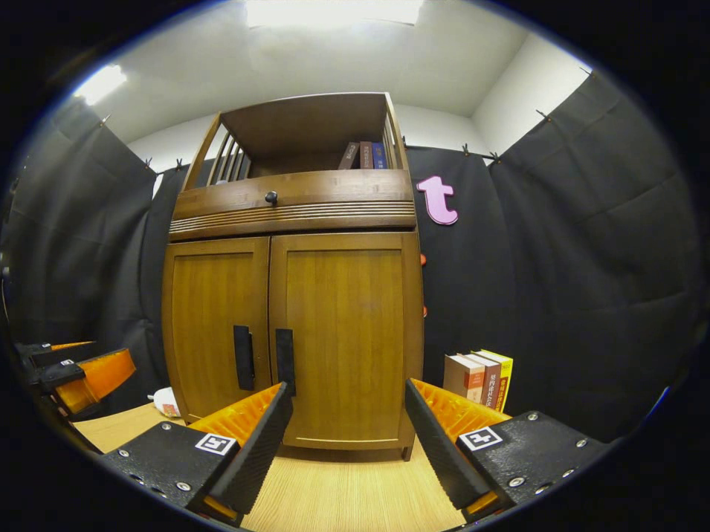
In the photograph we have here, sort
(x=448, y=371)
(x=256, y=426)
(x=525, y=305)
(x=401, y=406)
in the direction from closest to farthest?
(x=256, y=426) → (x=401, y=406) → (x=448, y=371) → (x=525, y=305)

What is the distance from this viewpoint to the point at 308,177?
489 millimetres

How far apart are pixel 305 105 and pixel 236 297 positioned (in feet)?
2.324

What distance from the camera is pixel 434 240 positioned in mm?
1026

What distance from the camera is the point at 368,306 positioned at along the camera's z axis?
1.409 ft

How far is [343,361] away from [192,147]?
7.260 ft

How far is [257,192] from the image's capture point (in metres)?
0.483

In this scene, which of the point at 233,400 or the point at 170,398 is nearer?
the point at 233,400

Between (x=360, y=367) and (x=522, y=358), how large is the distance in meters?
0.922

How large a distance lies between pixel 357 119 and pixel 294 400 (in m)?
0.952

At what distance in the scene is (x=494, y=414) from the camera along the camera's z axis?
80 mm

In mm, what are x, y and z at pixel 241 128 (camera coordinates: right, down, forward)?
(-421, -596, 687)

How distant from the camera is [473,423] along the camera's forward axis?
81mm

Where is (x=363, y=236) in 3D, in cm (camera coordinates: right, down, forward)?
(1.7, -6.4, 45.3)

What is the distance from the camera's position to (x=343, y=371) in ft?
1.339

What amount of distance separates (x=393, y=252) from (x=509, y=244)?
895 millimetres

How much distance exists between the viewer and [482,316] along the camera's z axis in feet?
3.080

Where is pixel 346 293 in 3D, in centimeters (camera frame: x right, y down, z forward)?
(-1.5, 5.7, 43.6)

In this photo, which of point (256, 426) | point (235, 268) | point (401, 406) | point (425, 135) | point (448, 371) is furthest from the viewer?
point (425, 135)

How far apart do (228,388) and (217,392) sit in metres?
0.039

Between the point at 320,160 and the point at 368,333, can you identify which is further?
the point at 320,160

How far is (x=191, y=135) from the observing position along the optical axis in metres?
1.516

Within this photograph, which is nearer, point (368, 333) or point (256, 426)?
point (256, 426)
